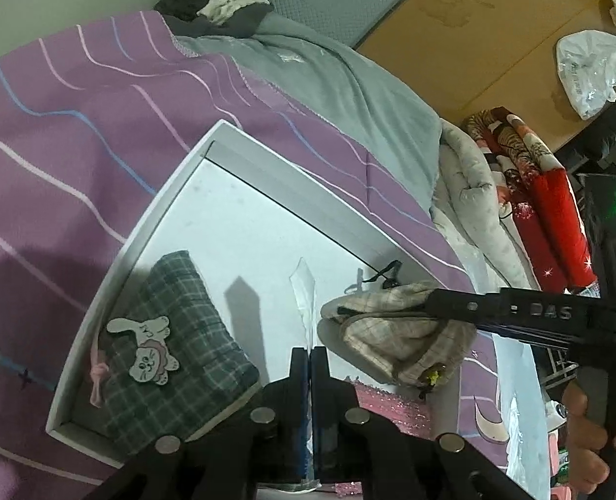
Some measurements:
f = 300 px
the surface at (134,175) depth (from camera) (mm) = 153
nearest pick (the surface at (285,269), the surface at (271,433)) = surface at (271,433)
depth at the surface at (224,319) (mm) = 165
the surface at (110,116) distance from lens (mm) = 137
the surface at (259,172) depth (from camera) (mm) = 207
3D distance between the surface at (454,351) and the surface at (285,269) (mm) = 130
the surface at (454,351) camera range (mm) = 181
